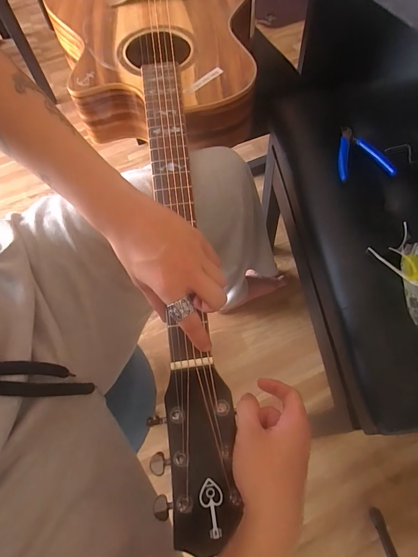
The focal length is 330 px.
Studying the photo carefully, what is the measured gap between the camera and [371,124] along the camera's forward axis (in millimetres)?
540

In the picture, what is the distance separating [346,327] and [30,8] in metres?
2.417

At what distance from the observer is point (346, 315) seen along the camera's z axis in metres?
0.410

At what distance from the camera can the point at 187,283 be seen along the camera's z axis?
0.306m

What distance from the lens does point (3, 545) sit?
11.27 inches

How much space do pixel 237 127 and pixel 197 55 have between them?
129 mm

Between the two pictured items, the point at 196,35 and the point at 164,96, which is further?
the point at 196,35

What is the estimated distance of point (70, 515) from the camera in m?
0.323

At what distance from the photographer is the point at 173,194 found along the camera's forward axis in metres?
0.422

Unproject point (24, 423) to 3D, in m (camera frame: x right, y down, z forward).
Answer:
(-0.185, 0.146, 0.332)

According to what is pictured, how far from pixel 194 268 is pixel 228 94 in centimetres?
32.8

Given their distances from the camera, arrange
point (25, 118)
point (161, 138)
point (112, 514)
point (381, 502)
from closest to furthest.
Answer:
1. point (25, 118)
2. point (112, 514)
3. point (161, 138)
4. point (381, 502)

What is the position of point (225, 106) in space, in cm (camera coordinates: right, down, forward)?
(2.5, -26.0, 50.0)

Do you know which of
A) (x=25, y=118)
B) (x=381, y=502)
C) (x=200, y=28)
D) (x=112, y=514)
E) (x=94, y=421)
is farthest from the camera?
(x=381, y=502)

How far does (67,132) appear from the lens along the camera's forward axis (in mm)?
304

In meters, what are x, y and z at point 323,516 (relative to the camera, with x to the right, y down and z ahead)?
(0.241, 0.501, 0.697)

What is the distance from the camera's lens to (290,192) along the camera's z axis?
62.0 centimetres

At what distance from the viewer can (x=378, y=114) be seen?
0.541 metres

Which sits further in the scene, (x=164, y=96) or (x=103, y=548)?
(x=164, y=96)

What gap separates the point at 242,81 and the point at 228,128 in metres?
0.070

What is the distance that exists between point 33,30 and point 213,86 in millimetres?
1955

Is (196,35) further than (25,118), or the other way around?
(196,35)

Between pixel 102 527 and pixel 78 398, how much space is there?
0.437 ft
